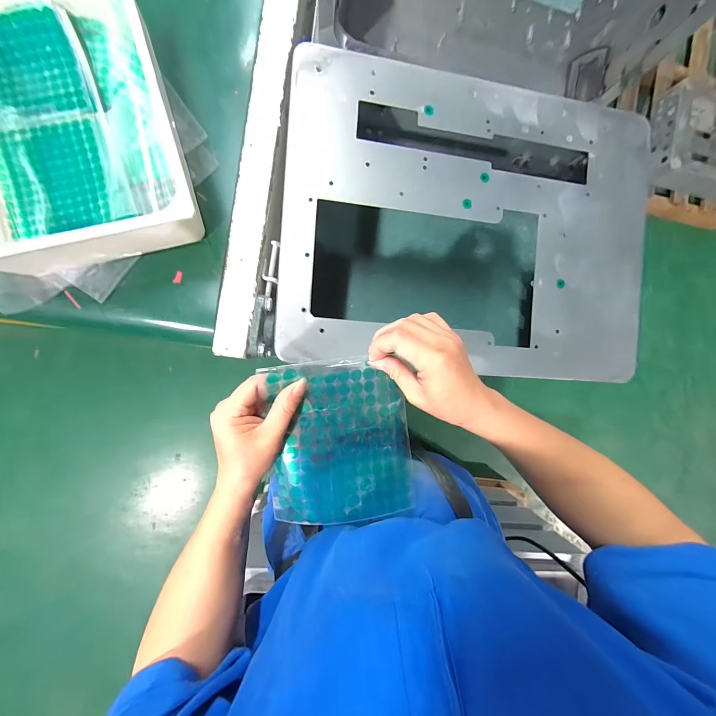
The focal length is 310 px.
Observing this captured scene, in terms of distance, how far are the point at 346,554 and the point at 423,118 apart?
1.491ft

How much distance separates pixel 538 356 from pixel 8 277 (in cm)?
69.4

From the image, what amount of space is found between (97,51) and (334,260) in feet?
1.390

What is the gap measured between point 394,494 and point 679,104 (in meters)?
1.793

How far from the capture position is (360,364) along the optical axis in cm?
29.2

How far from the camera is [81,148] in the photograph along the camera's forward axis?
1.323 ft

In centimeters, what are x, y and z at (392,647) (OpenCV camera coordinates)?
(2.0, 16.5, 17.5)

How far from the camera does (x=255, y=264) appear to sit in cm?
44.6

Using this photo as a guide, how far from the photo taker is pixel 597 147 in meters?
0.384

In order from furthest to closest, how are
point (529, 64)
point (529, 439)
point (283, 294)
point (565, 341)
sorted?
point (529, 64) → point (565, 341) → point (283, 294) → point (529, 439)

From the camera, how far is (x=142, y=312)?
0.438 meters

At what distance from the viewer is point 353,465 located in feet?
0.930

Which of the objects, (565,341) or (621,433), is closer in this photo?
(565,341)

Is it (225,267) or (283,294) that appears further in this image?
(225,267)

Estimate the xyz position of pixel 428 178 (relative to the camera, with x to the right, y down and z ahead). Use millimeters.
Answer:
(81, -207, 354)

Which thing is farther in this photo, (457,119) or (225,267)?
(225,267)

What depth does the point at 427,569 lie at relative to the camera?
22.4 cm

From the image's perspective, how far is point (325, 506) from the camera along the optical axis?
279 mm

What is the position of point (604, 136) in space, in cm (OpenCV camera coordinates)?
(31.0, -27.8, 38.6)

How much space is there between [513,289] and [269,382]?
45.1cm

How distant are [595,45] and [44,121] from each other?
81.8 centimetres

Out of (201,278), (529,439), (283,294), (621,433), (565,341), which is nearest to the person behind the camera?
(529,439)

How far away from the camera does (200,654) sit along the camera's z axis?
0.806 ft
